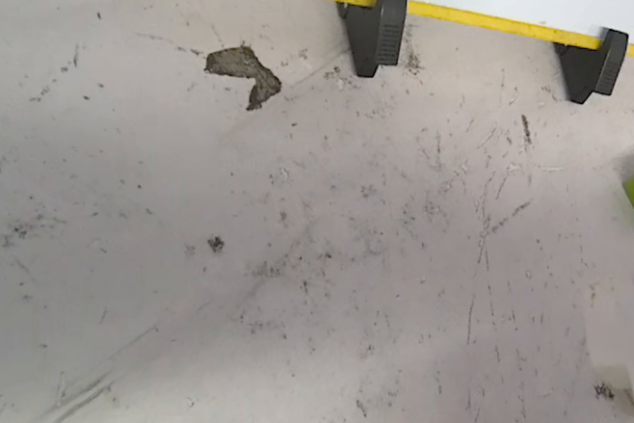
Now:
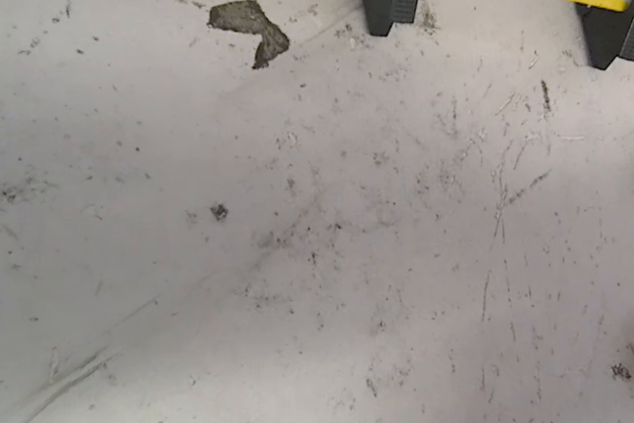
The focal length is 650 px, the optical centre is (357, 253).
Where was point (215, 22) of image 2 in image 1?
[211, 68]
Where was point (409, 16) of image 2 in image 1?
[393, 59]
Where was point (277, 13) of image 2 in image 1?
[269, 58]
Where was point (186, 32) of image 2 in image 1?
[184, 77]
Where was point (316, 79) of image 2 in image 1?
[306, 118]
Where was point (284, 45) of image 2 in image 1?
[276, 88]
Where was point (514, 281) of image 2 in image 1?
[497, 306]
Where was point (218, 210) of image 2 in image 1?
[214, 242]
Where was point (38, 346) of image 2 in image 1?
[46, 371]
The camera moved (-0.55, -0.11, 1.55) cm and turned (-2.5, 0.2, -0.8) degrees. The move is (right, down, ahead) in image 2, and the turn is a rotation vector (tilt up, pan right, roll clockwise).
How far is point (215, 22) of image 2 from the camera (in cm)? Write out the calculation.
Same point in image 1: (211, 68)
Lens distortion: small, but non-square pixels can throw off triangulation
Depth ~ 25.2 cm
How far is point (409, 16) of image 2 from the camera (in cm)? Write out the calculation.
Same point in image 1: (393, 59)
Lens distortion: small, but non-square pixels can throw off triangulation
Depth ~ 27.1 cm
